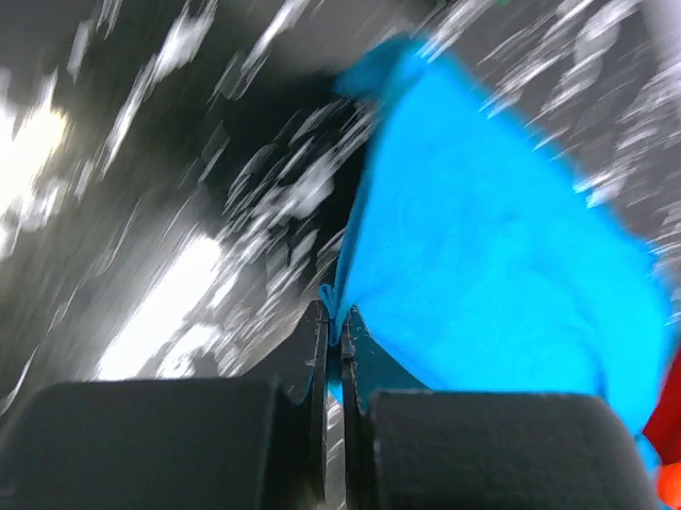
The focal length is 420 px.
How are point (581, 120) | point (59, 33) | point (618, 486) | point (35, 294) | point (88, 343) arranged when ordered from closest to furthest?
point (618, 486), point (59, 33), point (35, 294), point (88, 343), point (581, 120)

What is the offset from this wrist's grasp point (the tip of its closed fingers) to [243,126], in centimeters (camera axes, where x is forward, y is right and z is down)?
(12.5, -6.4, -10.7)

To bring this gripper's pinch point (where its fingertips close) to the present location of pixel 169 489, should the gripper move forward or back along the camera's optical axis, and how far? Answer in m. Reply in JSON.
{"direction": "back", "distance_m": 0.117}

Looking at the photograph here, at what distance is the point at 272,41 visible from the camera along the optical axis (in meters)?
0.269

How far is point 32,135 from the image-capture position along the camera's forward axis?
0.226 m

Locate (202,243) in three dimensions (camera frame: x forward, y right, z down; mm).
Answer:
(283, -95, -10)

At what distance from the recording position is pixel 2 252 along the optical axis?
23.4cm

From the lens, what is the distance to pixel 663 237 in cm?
54.7

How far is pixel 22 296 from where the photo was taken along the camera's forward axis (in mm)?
245

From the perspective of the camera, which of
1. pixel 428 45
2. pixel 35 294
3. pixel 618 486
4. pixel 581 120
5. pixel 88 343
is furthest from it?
pixel 581 120

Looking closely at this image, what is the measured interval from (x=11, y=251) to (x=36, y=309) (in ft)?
0.125

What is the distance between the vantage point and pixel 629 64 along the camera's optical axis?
1.402 feet

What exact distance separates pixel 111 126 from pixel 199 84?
58 mm

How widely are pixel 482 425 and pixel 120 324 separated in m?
0.288

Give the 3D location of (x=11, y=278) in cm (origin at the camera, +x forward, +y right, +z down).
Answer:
(23.9, -19.3, 1.2)

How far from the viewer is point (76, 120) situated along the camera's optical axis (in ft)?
0.766

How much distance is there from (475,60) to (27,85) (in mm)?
313

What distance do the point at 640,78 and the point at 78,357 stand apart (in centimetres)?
58.2

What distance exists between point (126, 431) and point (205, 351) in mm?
292

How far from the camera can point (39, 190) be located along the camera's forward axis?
0.235 m

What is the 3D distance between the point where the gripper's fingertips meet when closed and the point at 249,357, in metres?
0.195

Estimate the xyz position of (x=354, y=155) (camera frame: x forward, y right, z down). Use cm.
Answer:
(31.7, 1.0, -7.9)

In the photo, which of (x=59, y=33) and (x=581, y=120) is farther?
(x=581, y=120)

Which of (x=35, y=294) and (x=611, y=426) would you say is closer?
(x=611, y=426)

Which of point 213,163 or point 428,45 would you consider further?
point 428,45

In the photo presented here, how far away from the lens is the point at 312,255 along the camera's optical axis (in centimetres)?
32.2

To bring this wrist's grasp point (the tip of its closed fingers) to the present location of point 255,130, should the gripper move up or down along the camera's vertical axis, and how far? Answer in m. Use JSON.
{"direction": "up", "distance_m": 0.106}
